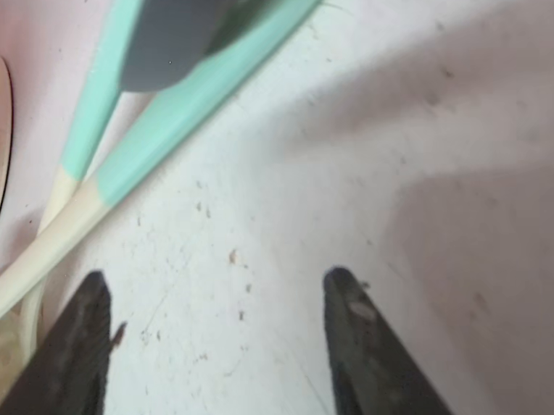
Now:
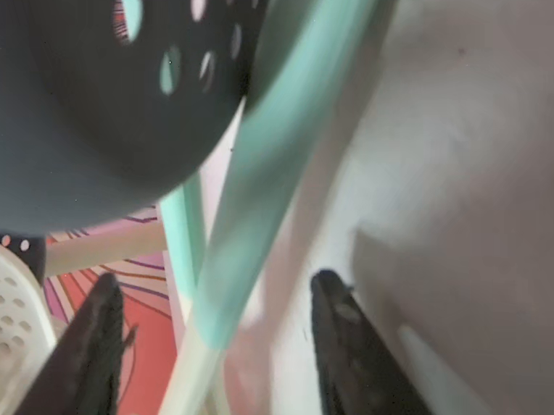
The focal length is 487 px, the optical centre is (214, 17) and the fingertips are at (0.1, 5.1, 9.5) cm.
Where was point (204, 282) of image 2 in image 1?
[95, 172]
